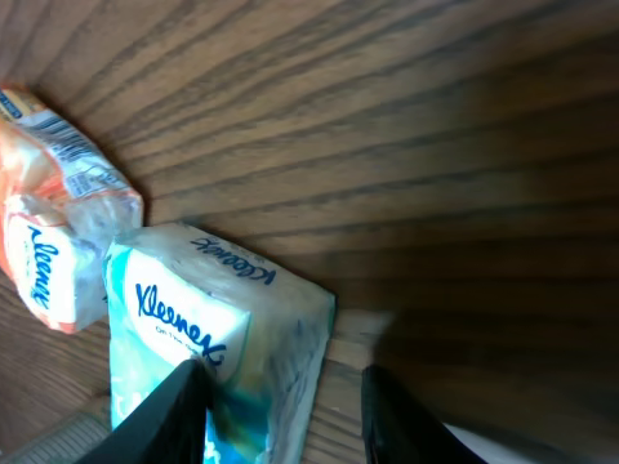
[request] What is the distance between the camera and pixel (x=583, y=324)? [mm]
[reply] From where the picture was taken, pixel (x=583, y=324) is about 73 mm away.
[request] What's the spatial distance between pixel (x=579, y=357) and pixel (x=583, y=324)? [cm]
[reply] In the real scene, pixel (x=579, y=357) and pixel (x=583, y=324) are separated by 0.7 cm, point to point.
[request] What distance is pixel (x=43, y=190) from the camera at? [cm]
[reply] The camera is separated from pixel (x=43, y=190) by 11.2 cm.
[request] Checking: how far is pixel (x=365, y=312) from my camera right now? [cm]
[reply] The camera is separated from pixel (x=365, y=312) by 9.7 cm.
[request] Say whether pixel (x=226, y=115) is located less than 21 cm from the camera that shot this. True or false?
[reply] true
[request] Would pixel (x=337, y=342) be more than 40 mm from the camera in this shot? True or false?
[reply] true
